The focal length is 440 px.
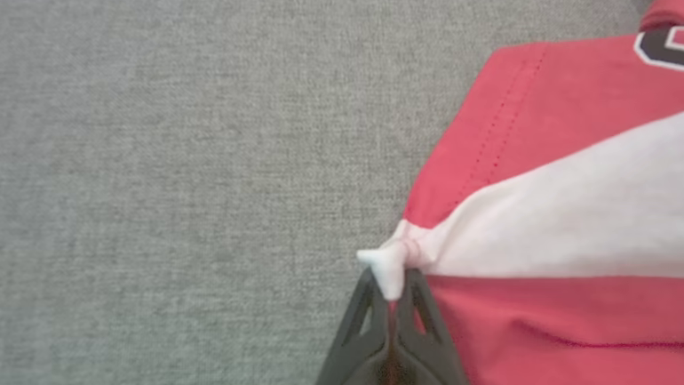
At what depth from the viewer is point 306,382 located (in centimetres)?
9.5

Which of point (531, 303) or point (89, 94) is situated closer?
point (531, 303)

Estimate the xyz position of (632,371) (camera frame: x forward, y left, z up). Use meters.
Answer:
(0.086, -0.065, -0.040)

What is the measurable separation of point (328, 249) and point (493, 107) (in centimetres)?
6.0

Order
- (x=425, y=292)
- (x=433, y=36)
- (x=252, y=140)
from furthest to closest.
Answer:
(x=433, y=36) > (x=252, y=140) > (x=425, y=292)

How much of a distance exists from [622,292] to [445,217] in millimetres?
44

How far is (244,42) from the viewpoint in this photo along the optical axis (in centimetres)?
14.4

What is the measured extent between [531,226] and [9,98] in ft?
0.474

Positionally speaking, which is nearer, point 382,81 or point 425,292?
point 425,292

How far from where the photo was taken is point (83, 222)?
11.3 centimetres

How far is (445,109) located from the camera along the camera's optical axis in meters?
0.133

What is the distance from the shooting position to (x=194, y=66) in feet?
0.455

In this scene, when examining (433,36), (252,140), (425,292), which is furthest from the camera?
(433,36)

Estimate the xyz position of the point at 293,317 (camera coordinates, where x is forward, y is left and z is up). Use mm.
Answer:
(102, 11, -30)

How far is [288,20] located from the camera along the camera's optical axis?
150 mm

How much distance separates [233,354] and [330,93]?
7.8 cm

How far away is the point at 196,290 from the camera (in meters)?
0.104

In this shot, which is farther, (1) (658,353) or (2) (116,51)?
(2) (116,51)

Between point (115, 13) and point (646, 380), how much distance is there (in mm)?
182

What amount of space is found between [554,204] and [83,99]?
0.129 metres

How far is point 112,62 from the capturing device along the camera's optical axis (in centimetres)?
13.9

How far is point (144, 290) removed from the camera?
10.4 cm

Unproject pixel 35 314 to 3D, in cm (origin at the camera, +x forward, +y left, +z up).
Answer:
(10.2, 6.9, -2.8)
